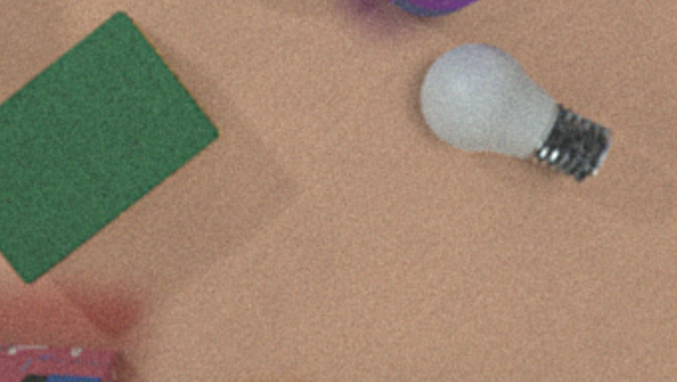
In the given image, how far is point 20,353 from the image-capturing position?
464 millimetres

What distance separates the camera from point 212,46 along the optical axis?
0.481 meters

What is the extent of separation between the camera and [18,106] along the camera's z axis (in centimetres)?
44.1

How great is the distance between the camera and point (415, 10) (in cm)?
47.1

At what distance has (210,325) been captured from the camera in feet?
1.600

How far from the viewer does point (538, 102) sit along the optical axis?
45.9 centimetres
